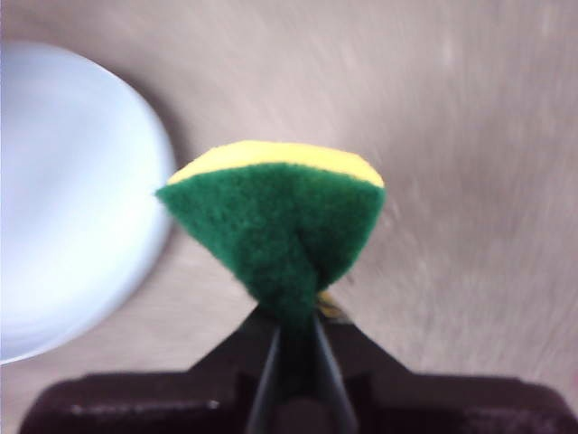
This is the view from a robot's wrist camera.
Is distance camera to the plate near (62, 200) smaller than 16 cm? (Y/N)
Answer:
N
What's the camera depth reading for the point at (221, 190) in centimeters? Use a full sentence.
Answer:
The camera depth at the point at (221, 190) is 9.6 cm.
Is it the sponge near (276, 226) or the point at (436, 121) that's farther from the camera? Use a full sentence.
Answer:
Of the sponge near (276, 226) and the point at (436, 121), the more distant from the viewpoint is the point at (436, 121).
